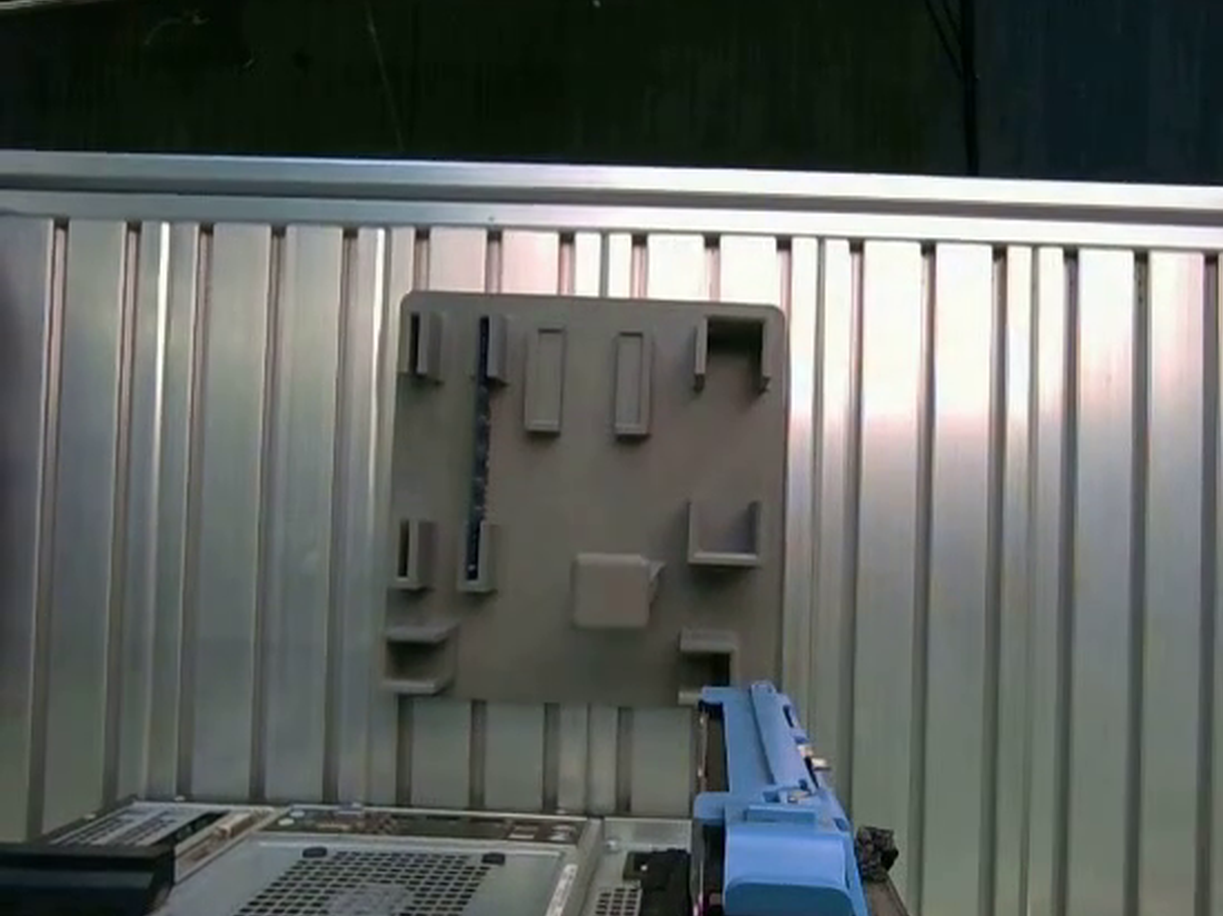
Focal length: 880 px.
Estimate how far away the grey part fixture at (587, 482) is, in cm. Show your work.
Actual size ~ 21.2 cm
Endpoints: (580, 700), (594, 300)
Apparent size = sqrt((594 - 580)**2 + (700 - 300)**2) = 400 px
Distance = focal length * actual size / apparent size = 880 * 21.2 / 400 = 46.6 cm
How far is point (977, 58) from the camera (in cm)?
129.9
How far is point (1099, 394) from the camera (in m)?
0.482
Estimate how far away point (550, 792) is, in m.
0.473
